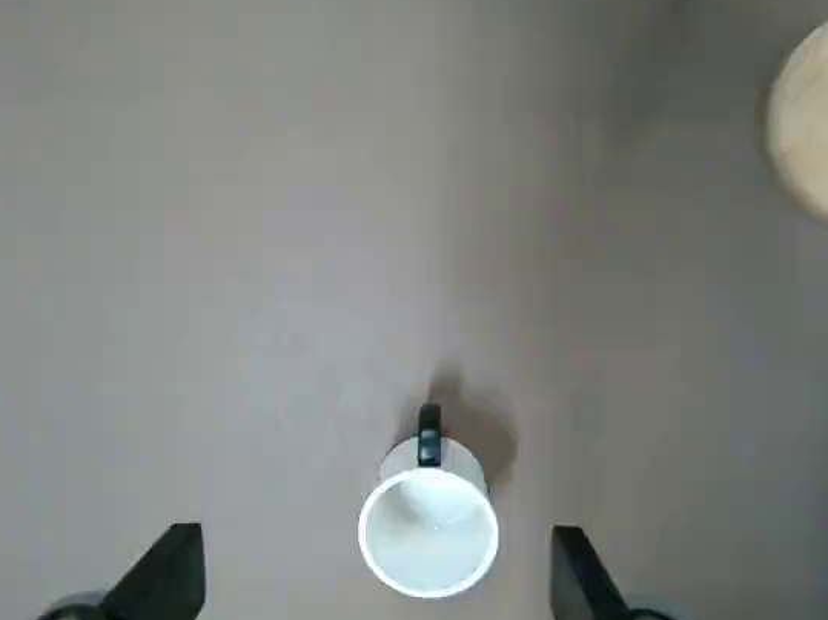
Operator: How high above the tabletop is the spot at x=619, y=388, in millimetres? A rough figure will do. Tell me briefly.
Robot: The spot at x=619, y=388 is 0 mm above the tabletop.
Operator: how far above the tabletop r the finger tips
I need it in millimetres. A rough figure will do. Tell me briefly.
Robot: The fingertips are 313 mm off the tabletop.
